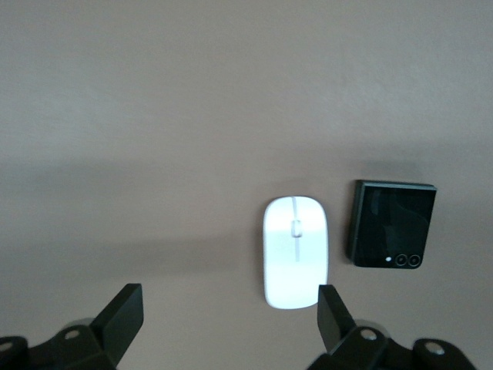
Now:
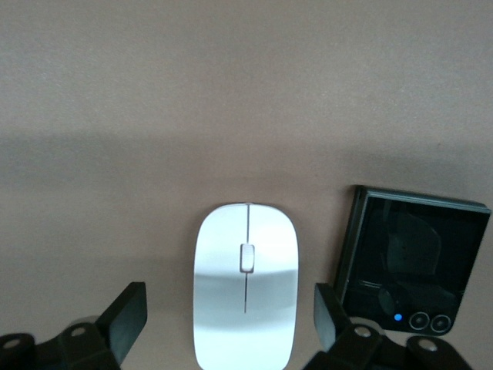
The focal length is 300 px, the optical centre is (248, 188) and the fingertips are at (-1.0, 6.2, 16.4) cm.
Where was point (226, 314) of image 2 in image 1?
[285, 263]
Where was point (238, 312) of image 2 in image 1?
[293, 260]
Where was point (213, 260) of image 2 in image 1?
[275, 232]
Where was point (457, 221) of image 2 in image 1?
[417, 197]
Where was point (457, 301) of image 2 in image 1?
[422, 246]
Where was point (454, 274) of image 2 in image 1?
[419, 230]
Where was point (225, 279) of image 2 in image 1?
[283, 243]
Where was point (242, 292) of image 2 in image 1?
[294, 249]
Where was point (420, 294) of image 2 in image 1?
[400, 243]
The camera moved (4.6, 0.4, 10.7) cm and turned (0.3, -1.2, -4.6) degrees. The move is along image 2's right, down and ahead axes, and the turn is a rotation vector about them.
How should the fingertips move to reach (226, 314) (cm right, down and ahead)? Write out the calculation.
In image 1: (285, 263)
Lens distortion: small
Corrected for the turn = (285, 263) rotated by (-0.3, 1.2, 4.6) degrees = (285, 268)
Shift in x = 285 - 226 = 59 px
Pixels from centre = 285 - 248 = 37 px
Depth = (focal length * move right - pixels from centre * move ahead) / shift = (300 * 4.6 - 37 * 10.7) / 59 = (1380 - 395.9) / 59 = 984.1 / 59 = 16.7 cm
Right of the camera = (x - centre x) * depth / focal length = (226 - 248) * 16.7 / 300 = -1.2 cm
Down from the camera = (y - centre y) * depth / focal length = (314 - 188) * 16.7 / 300 = 7.0 cm
Offset = (right, down, depth) - fingertips = (-1.2, 7.0, 16.7) - (-1.0, 6.2, 16.4) = (-0.2, 0.8, 0.3) cm
Between the fingers? yes
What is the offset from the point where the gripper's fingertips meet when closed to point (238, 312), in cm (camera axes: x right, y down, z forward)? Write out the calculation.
In image 1: (293, 260)
Lens distortion: small
Corrected for the turn = (293, 260) rotated by (-0.3, 1.2, 4.6) degrees = (293, 266)
Shift in x = 293 - 238 = 55 px
Pixels from centre = 293 - 248 = 45 px
Depth = (focal length * move right - pixels from centre * move ahead) / shift = (300 * 4.6 - 45 * 10.7) / 55 = (1380 - 481.5) / 55 = 898.5 / 55 = 16.3 cm
Right of the camera = (x - centre x) * depth / focal length = (238 - 248) * 16.3 / 300 = -0.5 cm
Down from the camera = (y - centre y) * depth / focal length = (312 - 188) * 16.3 / 300 = 6.7 cm
Offset = (right, down, depth) - fingertips = (-0.5, 6.7, 16.3) - (-1.0, 6.2, 16.4) = (0.5, 0.5, -0.1) cm
Between the fingers? yes
